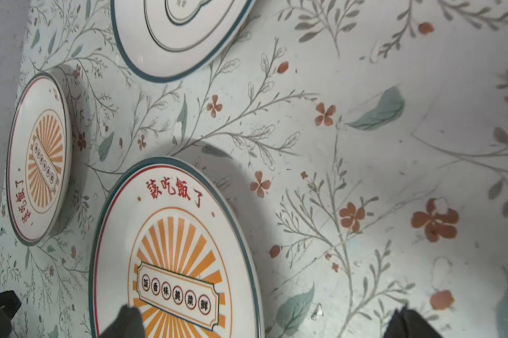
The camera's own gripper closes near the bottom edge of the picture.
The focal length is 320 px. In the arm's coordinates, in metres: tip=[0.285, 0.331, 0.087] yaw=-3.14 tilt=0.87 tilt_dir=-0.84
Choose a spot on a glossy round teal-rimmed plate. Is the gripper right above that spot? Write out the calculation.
Glossy round teal-rimmed plate: pixel (171, 261)
Spot straight below the gripper: (365, 283)
Gap right in the image ~ -0.136 m
Gap up in the image ~ -0.006 m (measured parallel to the ground, though from here the point appears above the landing spot)
Image right, in the arm's axes = (cos(yaw), sin(yaw)) = (cos(-3.14), sin(-3.14)) = (-1.000, -0.002)
Image up, in the arm's axes = (-sin(yaw), cos(yaw)) = (0.002, -1.000)
Move = gap right * image right + gap up * image up = -0.136 * (-1.000, -0.002) + (-0.006) * (0.002, -1.000) = (0.136, 0.006) m
New position = tip + move = (0.285, 0.331) + (0.136, 0.006) = (0.421, 0.337) m
Distance to move = sqrt(0.136**2 + 0.006**2) = 0.136 m
Lined up (within 0.02 m)? 0.136 >= 0.02, so no
